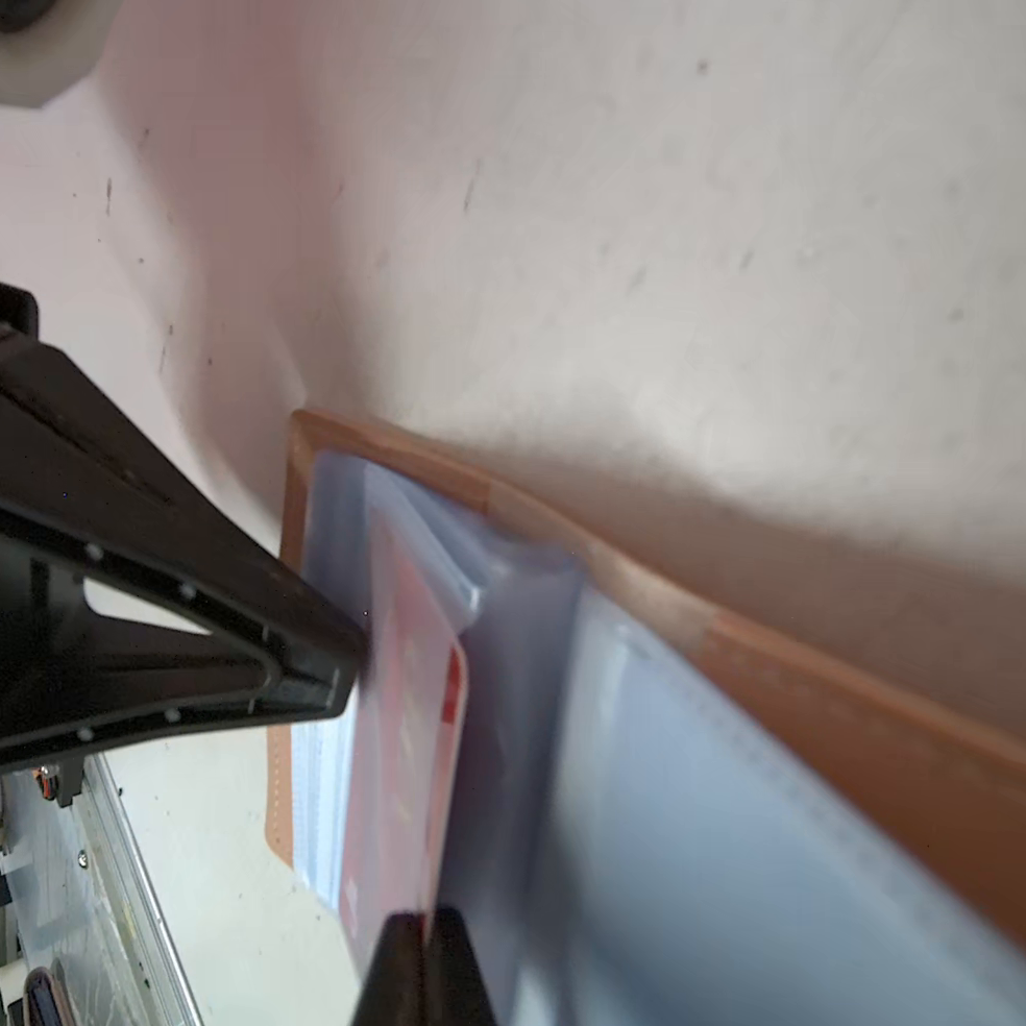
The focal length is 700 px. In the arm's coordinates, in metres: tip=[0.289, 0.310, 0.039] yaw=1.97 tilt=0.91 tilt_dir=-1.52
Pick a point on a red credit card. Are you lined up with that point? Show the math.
Red credit card: pixel (406, 683)
Where the gripper would land, going straight down: (538, 872)
Gap right in the image: about -0.014 m
Gap up in the image: about 0.029 m
Image right, in the arm's axes = (cos(yaw), sin(yaw)) = (cos(1.97), sin(1.97)) = (-0.389, 0.921)
Image up, in the arm's axes = (-sin(yaw), cos(yaw)) = (-0.921, -0.389)
Move = gap right * image right + gap up * image up = -0.014 * (-0.389, 0.921) + 0.029 * (-0.921, -0.389) = (-0.021, -0.024) m
Target = tip + move = (0.289, 0.310) + (-0.021, -0.024) = (0.268, 0.286) m
Distance to move = sqrt((-0.021)^2 + (-0.024)^2) = 0.032 m
Lined up (within 0.02 m)? 0.032 >= 0.02, so no
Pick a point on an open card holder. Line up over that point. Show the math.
Open card holder: pixel (978, 772)
Where the gripper would land, going straight down: (538, 872)
Gap right in the image: about 0.051 m
Gap up in the image: about 0.037 m
Image right, in the arm's axes = (cos(yaw), sin(yaw)) = (cos(1.97), sin(1.97)) = (-0.389, 0.921)
Image up, in the arm's axes = (-sin(yaw), cos(yaw)) = (-0.921, -0.389)
Move = gap right * image right + gap up * image up = 0.051 * (-0.389, 0.921) + 0.037 * (-0.921, -0.389) = (-0.054, 0.033) m
Target = tip + move = (0.289, 0.310) + (-0.054, 0.033) = (0.235, 0.343) m
Distance to move = sqrt((-0.054)^2 + 0.033^2) = 0.063 m
Already lined up (within 0.02 m)? 0.063 >= 0.02, so no
